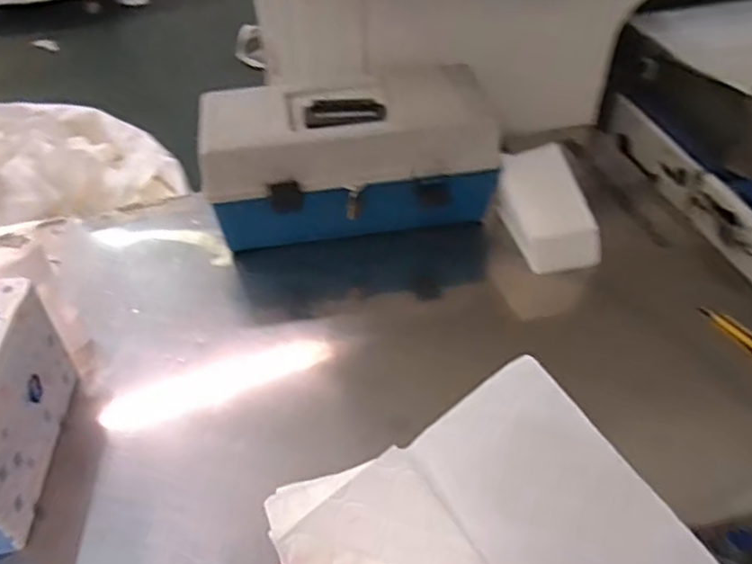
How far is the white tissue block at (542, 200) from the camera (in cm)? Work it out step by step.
Endpoints: (517, 153), (572, 270)
Real size: about 17.9 cm
Size in pixels = sqrt((572 - 517)^2 + (270 - 153)^2) = 129 px
Focal length: about 640 px
Depth = focal length * real size / size in pixels = 640 * 17.9 / 129 = 88.8 cm
